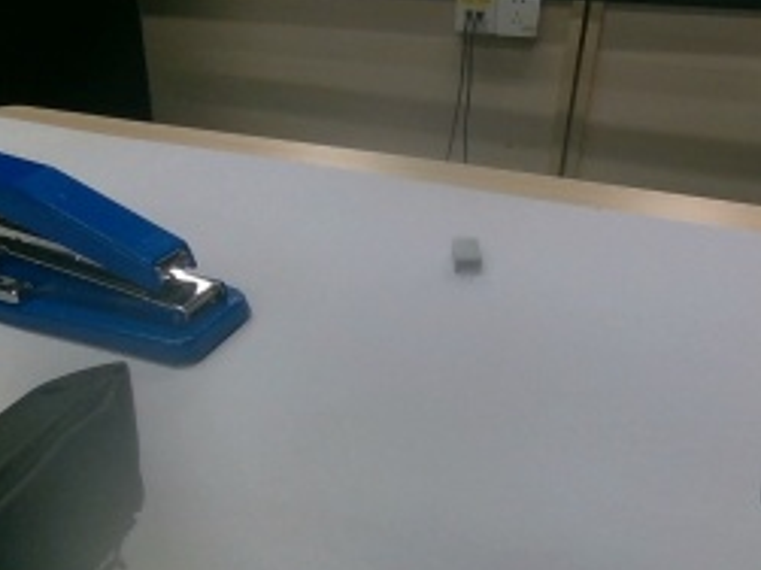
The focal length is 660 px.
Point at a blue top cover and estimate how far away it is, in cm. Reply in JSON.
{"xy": [19, 186], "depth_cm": 26.6}
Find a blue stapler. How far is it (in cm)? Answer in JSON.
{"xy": [80, 274], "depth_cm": 27.3}
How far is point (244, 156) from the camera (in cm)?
46.0
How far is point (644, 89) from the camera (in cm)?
133.8
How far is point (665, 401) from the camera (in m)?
0.241
